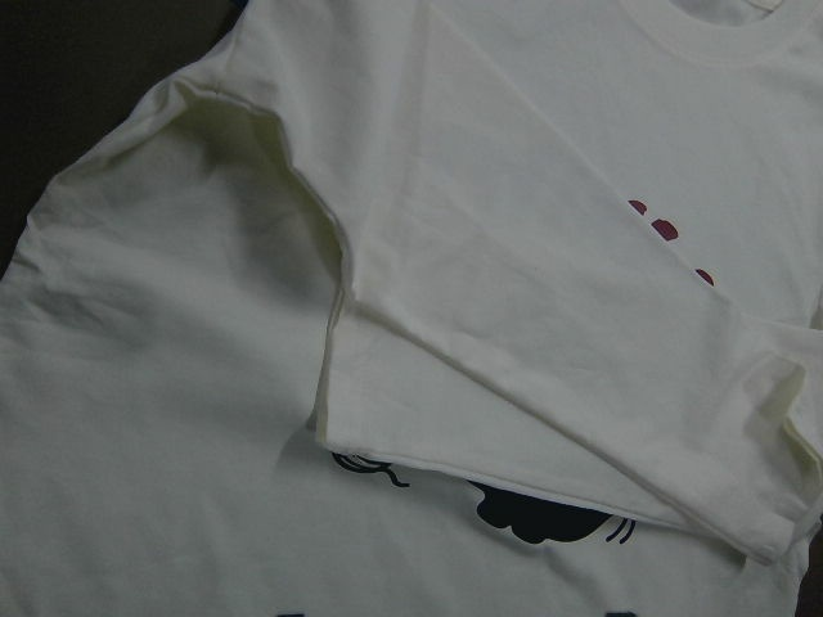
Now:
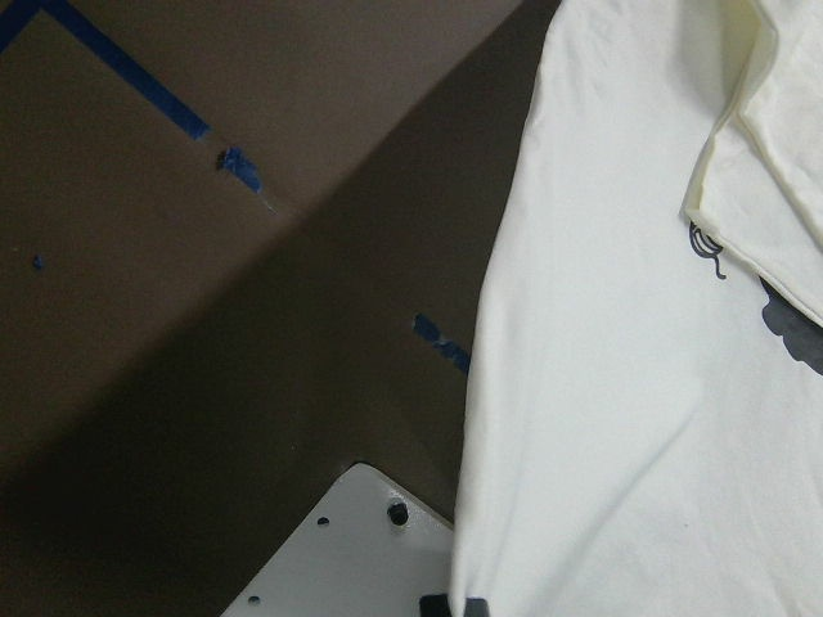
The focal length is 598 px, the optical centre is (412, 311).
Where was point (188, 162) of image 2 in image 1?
out of view
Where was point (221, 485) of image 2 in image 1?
out of view
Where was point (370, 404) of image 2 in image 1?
out of view
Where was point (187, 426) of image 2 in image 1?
out of view
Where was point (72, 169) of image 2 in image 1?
out of view
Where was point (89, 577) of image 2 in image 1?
out of view
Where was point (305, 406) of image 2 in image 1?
out of view
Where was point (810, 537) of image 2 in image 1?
out of view
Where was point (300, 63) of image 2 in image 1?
out of view
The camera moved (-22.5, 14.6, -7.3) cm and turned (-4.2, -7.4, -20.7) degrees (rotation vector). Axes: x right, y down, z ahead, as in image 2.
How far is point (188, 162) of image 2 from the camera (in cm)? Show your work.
In image 1: out of view, so can't triangulate
Depth ~ 29.9 cm
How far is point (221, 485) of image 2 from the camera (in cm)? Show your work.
In image 1: out of view, so can't triangulate
Depth ~ 33.2 cm
